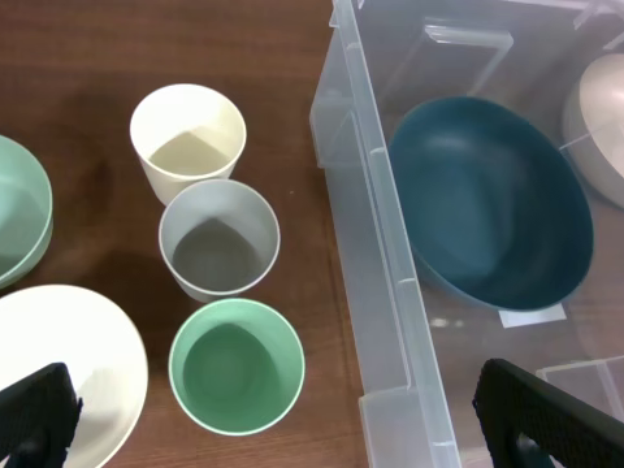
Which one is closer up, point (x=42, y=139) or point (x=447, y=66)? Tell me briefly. From the camera's viewpoint, the closer of point (x=42, y=139) and point (x=447, y=66) is point (x=42, y=139).
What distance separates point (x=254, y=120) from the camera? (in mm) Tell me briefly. Along the camera's viewing axis, point (x=254, y=120) is 402 millimeters out.
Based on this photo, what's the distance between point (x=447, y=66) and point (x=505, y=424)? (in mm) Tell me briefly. Going straight from point (x=447, y=66) to point (x=505, y=424) covers 378 millimeters.
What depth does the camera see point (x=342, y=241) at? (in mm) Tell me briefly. The camera is separated from point (x=342, y=241) by 356 millimeters.
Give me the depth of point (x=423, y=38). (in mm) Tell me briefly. Along the camera's viewing axis, point (x=423, y=38) is 362 millimeters out.
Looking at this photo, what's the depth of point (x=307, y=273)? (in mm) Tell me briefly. Along the camera's viewing axis, point (x=307, y=273) is 361 millimeters out.
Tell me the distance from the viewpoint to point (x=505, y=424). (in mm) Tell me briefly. Point (x=505, y=424) lies at roughly 88 millimeters from the camera.
